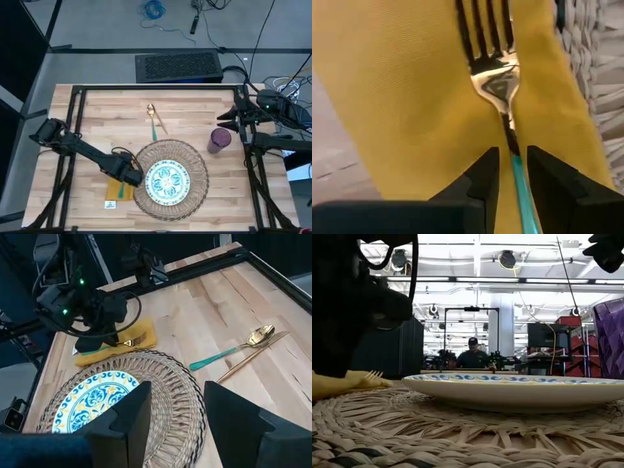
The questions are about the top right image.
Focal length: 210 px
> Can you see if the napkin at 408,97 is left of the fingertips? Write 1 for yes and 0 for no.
1
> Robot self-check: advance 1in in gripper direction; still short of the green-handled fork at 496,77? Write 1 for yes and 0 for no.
0
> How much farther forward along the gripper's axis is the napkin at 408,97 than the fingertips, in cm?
1.0cm from the fingertips.
